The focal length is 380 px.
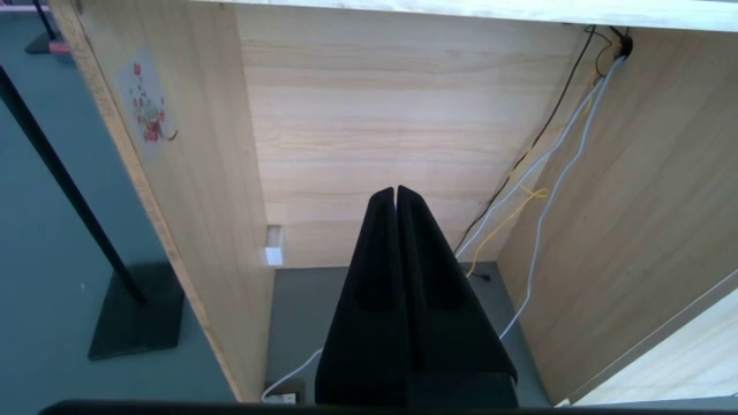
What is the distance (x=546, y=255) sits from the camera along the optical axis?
98.6 centimetres

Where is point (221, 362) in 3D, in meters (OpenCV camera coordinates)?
(-0.228, 0.233, 0.609)

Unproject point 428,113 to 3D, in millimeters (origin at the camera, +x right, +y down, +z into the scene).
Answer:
(137, -223, 848)

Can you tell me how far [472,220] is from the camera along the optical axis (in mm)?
1126

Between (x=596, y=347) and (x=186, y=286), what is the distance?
2.737ft

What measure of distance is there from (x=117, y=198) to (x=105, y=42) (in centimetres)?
113.1

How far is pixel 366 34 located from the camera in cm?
71.0

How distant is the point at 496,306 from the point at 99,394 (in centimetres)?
105.8

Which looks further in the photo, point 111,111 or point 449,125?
point 449,125

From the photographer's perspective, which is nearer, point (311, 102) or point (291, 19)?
point (291, 19)

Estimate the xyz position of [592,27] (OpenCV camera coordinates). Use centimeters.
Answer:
(43.4, -36.2, 73.7)

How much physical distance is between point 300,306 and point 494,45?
2.687 ft

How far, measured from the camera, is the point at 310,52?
2.372 ft

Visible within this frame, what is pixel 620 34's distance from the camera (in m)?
0.746

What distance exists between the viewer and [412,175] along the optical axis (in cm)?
97.4

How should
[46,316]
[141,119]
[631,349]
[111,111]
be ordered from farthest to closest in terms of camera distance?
1. [46,316]
2. [631,349]
3. [141,119]
4. [111,111]

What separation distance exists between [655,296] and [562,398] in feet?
1.300

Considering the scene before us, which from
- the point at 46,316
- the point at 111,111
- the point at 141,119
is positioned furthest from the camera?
the point at 46,316

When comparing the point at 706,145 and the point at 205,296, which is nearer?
the point at 205,296

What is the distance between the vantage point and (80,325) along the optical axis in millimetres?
970

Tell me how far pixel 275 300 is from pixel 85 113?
1067 millimetres

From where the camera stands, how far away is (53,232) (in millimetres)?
1124

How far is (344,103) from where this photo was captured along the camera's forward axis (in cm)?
80.5
